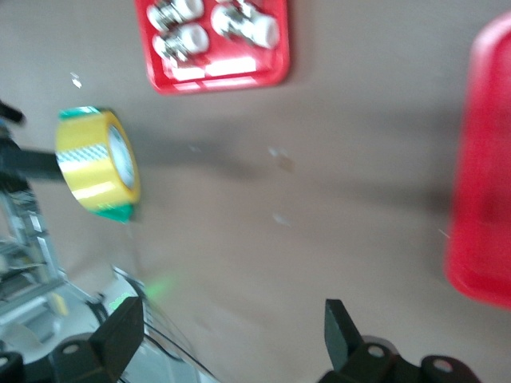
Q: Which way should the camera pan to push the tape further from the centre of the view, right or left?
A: Right
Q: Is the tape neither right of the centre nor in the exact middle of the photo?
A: Yes
